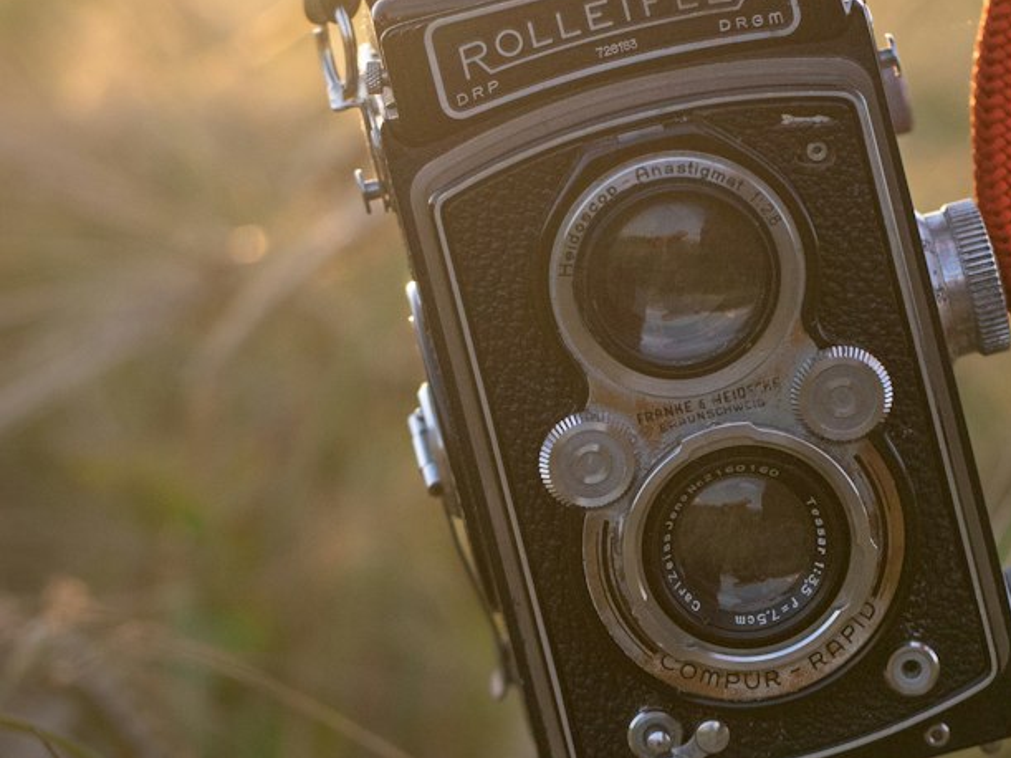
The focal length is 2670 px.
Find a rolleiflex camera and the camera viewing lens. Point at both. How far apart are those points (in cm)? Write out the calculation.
Rolleiflex camera: at (694, 338), depth ≈ 41.6 cm
Camera viewing lens: at (679, 278), depth ≈ 41.3 cm
Offset across the image ≈ 1.0 cm
Depth offset = 41.6 − 41.3 = 0.3 cm
Straight-line distance = √(offset across the image² + depth offset²) = √(1.0² + 0.3²) = 1.0 cm
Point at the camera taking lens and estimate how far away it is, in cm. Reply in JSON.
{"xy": [748, 546], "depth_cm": 42.1}
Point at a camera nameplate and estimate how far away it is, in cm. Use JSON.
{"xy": [609, 23], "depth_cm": 41.1}
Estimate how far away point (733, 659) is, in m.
0.420
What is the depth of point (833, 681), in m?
0.425
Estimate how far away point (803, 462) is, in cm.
41.6
